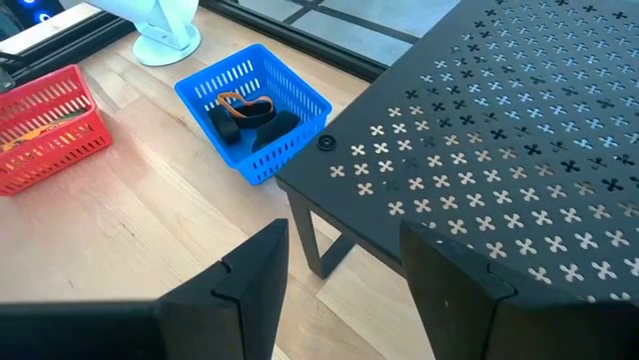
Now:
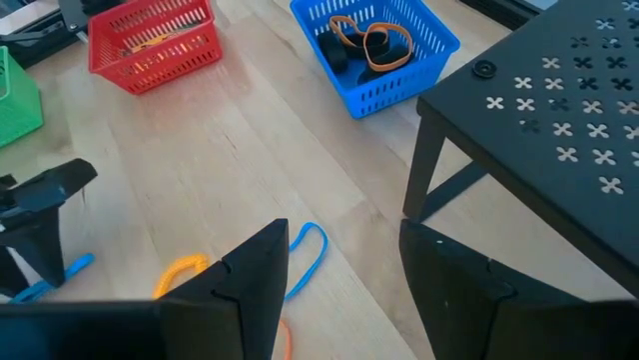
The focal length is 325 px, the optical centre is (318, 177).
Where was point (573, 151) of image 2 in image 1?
[400, 204]
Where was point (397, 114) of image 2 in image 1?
hidden
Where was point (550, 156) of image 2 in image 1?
[384, 212]
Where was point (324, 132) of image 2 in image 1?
[226, 203]
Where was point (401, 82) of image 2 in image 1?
[288, 146]
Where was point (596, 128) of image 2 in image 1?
[414, 181]
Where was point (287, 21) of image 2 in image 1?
[178, 99]
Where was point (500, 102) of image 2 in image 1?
[341, 170]
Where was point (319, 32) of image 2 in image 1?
[210, 107]
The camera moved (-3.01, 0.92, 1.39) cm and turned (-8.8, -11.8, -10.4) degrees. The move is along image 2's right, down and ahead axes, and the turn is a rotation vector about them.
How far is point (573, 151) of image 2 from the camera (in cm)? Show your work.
Same point in image 1: (400, 204)
Lens distortion: small
Corrected for the turn = (400, 204) rotated by (8.8, 11.8, 10.4) degrees = (473, 176)
Parallax in x = 473 − 573 = -100 px
Pixels from centre = 473 − 318 = 155 px
Depth = (focal length × move right − pixels from centre × move ahead) ÷ parallax = (325 × (-3.01) − 155 × 1.39) ÷ (-100) = (-978.25 − 215.45) ÷ (-100) = -1193.7 ÷ (-100) = 11.9 cm
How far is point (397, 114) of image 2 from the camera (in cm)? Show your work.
Same point in image 1: hidden, so can't triangulate
Estimated depth ≈ 32.3 cm
